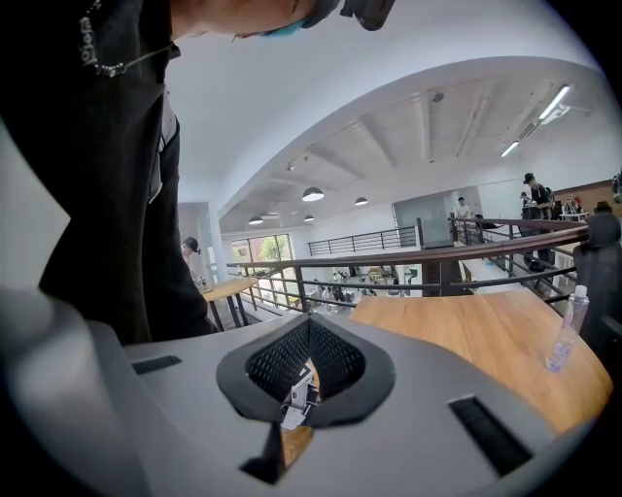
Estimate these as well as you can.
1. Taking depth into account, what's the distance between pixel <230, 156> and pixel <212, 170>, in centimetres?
76.2 centimetres
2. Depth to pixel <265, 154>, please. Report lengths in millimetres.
1506 millimetres
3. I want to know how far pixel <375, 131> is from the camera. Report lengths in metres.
3.173 metres
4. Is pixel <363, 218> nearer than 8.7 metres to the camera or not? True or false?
true
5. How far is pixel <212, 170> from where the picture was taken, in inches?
101.7 inches
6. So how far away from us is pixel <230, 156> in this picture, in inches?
87.1 inches
